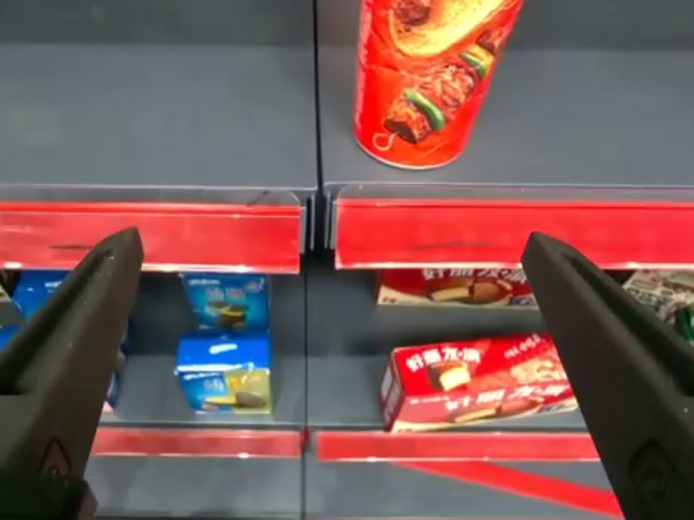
lens-to-red carton at <477, 379> distance ... 0.52 m
farther one between the point at <636, 353> and the point at <305, 23> ... the point at <305, 23>
far object the point at <414, 317> vs the point at <597, 242> ... the point at <414, 317>
farther of the point at <203, 380> and the point at <481, 19> ... the point at <203, 380>
